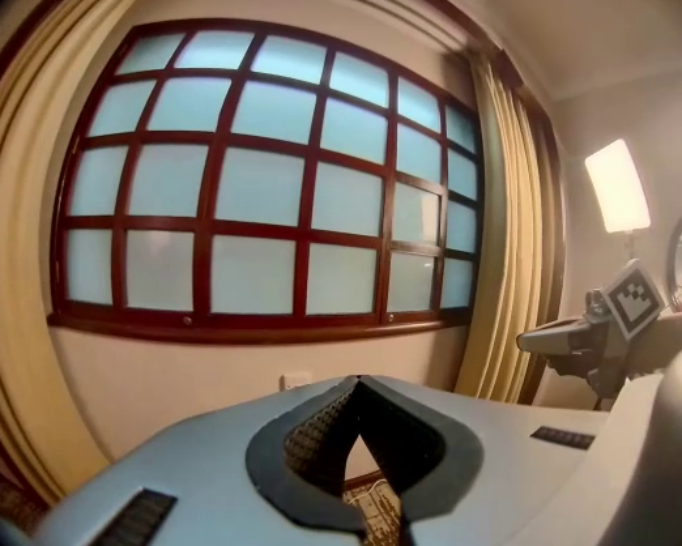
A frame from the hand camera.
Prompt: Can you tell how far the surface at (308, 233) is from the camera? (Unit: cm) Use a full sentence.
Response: The depth of the surface at (308, 233) is 58.4 centimeters.

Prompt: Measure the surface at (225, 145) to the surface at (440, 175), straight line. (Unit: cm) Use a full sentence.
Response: A straight line from the surface at (225, 145) to the surface at (440, 175) would be 81.1 centimeters long.

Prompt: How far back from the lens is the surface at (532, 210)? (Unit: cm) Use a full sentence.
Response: The distance between the lens and the surface at (532, 210) is 75.0 centimeters.

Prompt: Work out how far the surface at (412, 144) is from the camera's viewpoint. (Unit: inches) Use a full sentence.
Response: Along the camera's viewing axis, the surface at (412, 144) is 26.7 inches out.

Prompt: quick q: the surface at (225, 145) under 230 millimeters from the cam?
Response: no

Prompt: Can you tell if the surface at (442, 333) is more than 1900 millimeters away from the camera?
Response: no

